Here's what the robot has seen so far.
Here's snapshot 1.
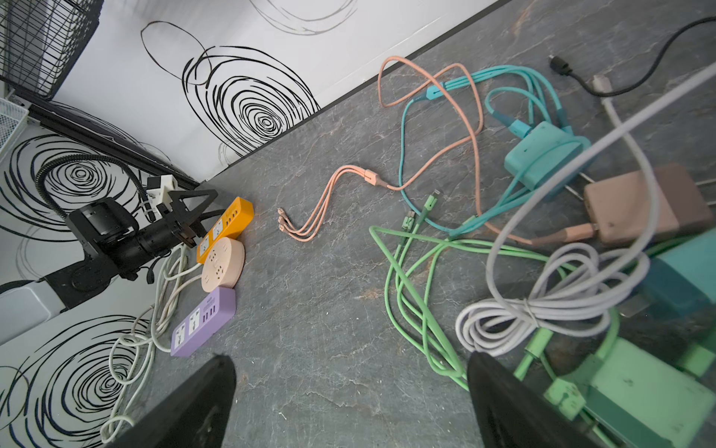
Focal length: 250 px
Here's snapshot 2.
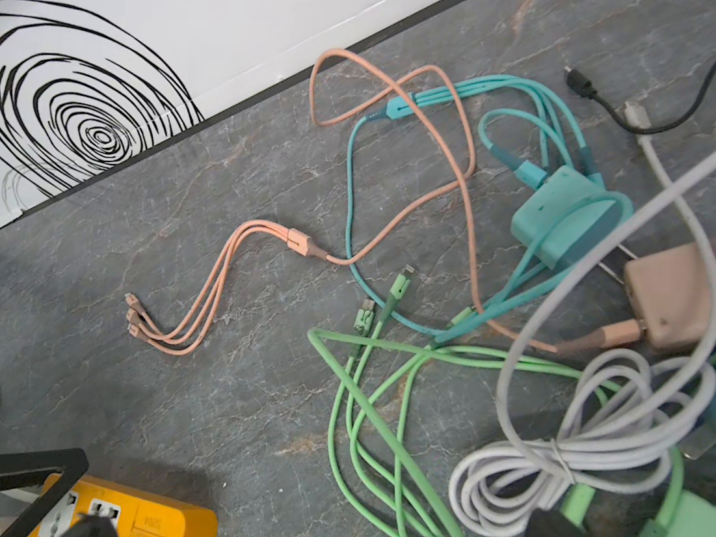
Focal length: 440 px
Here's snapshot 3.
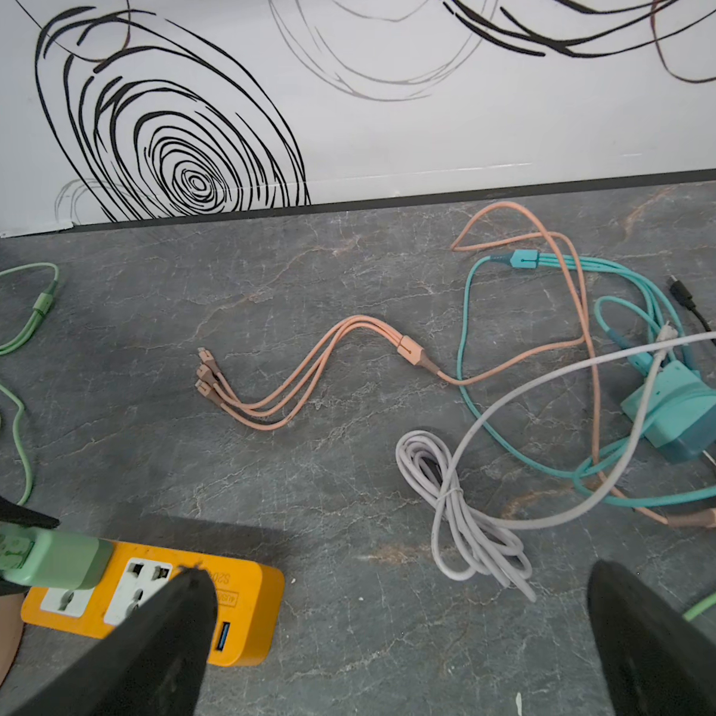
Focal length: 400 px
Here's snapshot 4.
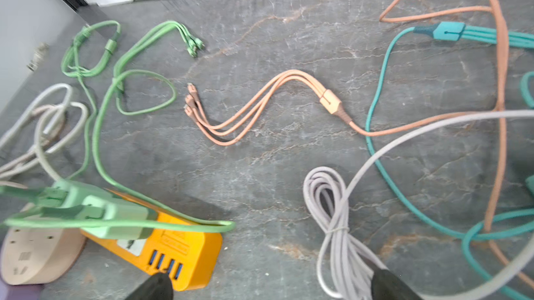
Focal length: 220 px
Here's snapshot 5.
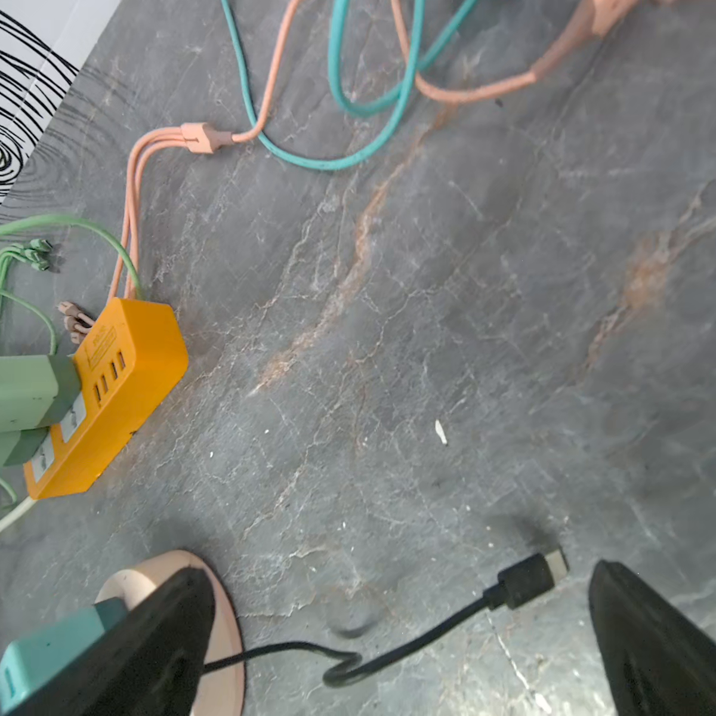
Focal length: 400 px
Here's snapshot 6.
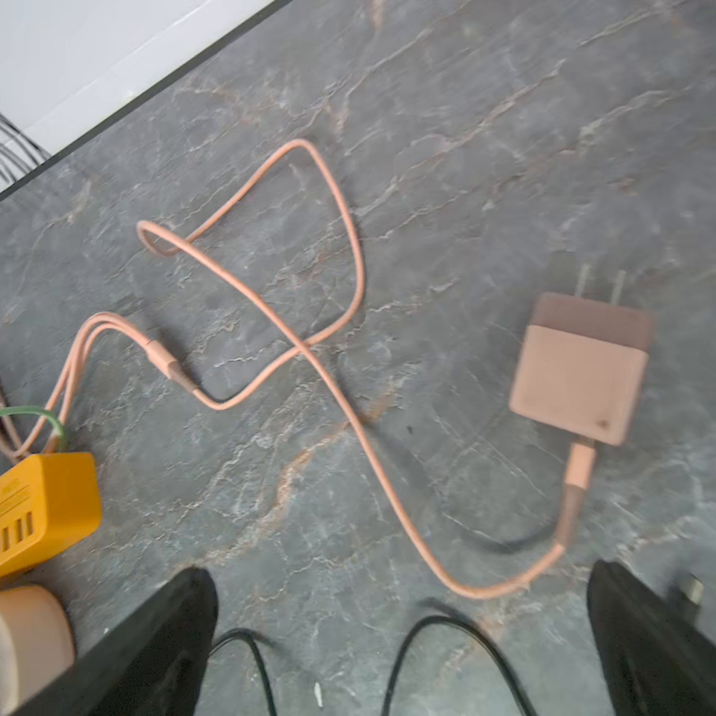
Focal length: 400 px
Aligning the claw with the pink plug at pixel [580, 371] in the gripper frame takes 2.6 inches right and 0.7 inches up.
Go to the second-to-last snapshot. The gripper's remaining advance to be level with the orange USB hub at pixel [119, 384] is 5.3 inches.
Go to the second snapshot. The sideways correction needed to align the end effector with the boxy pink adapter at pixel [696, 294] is 6.6 inches right.
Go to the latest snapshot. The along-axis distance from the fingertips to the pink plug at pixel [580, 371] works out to 2.5 inches.
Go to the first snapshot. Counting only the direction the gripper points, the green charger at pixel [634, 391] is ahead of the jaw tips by 0.8 inches.
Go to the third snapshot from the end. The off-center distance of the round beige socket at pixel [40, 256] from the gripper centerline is 10.0 inches left.
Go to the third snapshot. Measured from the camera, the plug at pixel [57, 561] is 8.9 inches away.
